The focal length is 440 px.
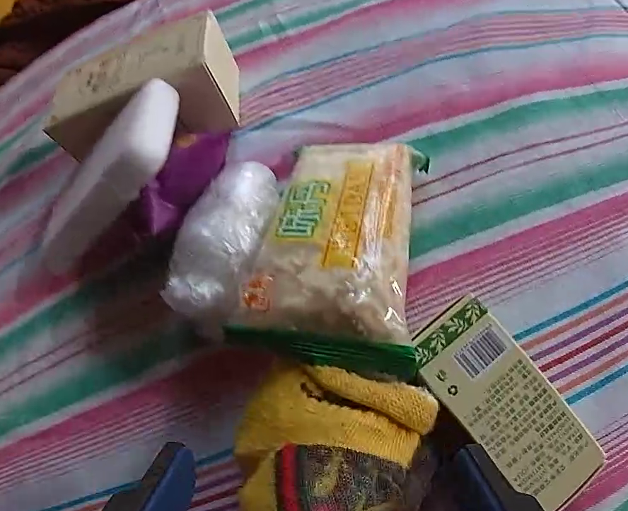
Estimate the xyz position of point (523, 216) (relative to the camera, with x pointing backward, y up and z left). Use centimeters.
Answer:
(-17.3, 1.9, -9.0)

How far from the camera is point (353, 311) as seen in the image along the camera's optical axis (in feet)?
0.412

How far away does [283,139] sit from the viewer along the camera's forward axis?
0.706 feet

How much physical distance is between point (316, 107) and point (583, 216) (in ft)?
0.464

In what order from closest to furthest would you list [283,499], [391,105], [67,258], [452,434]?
[283,499], [452,434], [67,258], [391,105]

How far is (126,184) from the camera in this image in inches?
6.32

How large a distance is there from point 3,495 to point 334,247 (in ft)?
0.695

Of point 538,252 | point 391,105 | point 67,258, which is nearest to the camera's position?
point 538,252

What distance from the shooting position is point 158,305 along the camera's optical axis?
0.188 m

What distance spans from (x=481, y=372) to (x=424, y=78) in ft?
0.537

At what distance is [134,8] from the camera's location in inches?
12.70

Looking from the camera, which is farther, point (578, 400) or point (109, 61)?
point (109, 61)

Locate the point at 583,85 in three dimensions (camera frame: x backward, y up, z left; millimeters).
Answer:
(-201, 105, -150)

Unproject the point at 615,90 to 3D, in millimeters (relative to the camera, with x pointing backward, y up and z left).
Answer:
(-196, 106, -172)

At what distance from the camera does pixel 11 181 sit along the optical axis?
257 mm

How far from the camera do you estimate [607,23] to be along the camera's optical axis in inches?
8.75

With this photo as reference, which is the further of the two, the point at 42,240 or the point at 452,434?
the point at 42,240

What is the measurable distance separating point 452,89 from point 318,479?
197 mm

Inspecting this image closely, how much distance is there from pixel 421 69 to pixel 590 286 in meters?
0.143

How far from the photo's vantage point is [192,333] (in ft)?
0.585

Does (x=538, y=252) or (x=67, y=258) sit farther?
(x=67, y=258)

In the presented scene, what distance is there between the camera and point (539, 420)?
10.9cm
